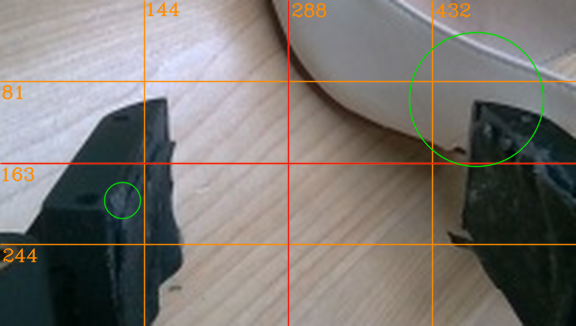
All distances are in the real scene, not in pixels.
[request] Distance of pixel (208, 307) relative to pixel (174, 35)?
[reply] Close to 3.0 inches.
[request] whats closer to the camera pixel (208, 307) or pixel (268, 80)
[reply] It looks like pixel (208, 307) is nearer.
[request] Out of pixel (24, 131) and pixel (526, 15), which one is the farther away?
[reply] Pixel (526, 15) is more distant.
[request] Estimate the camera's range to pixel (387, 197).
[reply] Its depth is about 7.8 inches.
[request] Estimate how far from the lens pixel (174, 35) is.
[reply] The depth is 7.0 inches.
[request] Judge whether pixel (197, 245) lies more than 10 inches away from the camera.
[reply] No.
